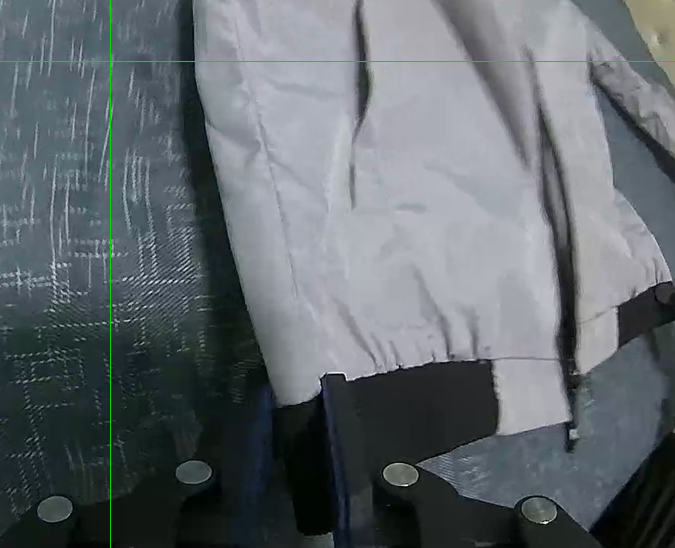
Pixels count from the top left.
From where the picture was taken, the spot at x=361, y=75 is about 0.210 m away.
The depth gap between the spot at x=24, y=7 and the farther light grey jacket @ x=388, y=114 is 0.077 m.
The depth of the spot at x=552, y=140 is 0.301 m.
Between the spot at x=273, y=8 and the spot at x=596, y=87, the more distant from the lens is the spot at x=596, y=87.
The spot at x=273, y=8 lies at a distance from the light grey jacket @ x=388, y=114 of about 0.075 m.
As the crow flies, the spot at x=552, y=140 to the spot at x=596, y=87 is 0.324 m.
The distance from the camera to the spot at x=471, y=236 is 0.225 m.
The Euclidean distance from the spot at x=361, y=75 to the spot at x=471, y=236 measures 0.097 m.
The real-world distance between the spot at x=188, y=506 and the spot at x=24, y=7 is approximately 0.199 m.
